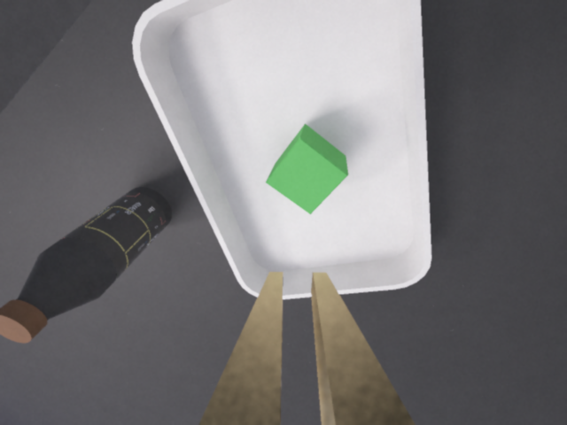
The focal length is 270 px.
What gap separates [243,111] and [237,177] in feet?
0.227

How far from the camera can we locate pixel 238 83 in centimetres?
24.7

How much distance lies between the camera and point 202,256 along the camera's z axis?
364 millimetres

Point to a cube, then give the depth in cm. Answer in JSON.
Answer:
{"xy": [308, 170], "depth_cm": 22.5}

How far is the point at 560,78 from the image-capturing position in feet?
0.699

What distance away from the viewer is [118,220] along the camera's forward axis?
0.871 ft

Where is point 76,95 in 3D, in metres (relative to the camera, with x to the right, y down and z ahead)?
(-0.209, -0.119, 0.278)

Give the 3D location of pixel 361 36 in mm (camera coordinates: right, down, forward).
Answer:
(62, -138, 216)

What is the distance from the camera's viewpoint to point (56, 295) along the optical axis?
207 mm

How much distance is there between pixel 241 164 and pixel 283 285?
151 millimetres

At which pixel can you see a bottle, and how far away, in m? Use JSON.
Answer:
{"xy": [85, 262], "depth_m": 0.223}

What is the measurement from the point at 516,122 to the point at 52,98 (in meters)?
0.441

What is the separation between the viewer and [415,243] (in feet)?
0.959

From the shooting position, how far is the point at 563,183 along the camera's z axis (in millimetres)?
252

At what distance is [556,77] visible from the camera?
213mm

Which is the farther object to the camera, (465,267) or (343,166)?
(465,267)

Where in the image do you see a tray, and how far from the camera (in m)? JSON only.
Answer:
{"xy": [258, 103], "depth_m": 0.253}

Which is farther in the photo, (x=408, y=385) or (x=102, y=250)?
(x=408, y=385)

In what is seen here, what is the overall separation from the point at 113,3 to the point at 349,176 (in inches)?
10.09

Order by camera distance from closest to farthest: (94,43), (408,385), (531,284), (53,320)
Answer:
(94,43) < (531,284) < (408,385) < (53,320)
